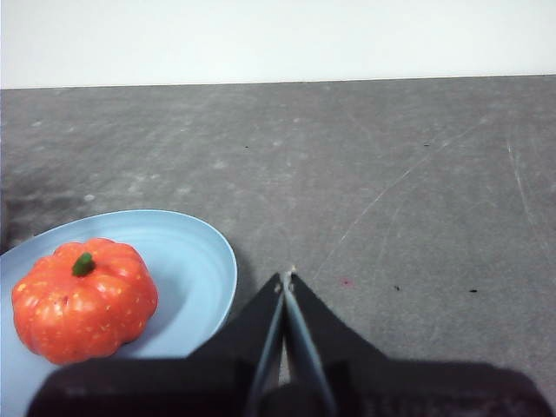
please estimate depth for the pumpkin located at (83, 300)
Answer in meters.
Around 0.222 m
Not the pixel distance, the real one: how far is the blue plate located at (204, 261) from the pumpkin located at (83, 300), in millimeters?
Around 106 mm
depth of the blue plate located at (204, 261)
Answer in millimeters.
Around 316 mm
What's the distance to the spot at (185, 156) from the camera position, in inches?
Around 19.5 in
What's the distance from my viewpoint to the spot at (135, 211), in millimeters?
Around 348 mm
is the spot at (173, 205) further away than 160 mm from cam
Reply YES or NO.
YES
